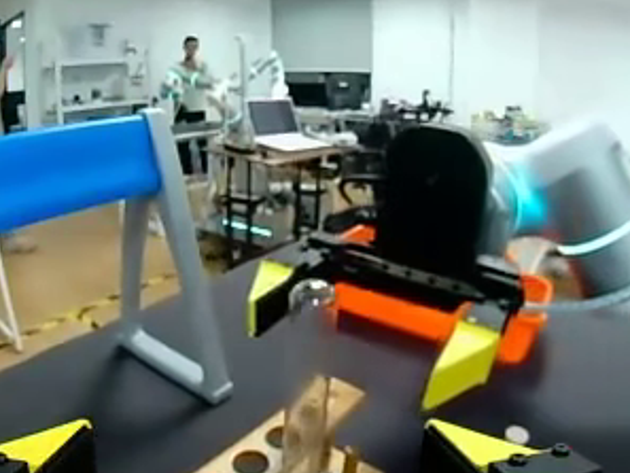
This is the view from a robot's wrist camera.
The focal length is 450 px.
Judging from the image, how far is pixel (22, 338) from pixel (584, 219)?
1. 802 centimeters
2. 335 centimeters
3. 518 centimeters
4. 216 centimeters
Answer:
4
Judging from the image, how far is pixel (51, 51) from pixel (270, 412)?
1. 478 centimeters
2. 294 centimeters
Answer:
1
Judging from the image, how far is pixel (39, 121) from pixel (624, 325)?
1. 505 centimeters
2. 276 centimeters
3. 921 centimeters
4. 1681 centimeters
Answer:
1
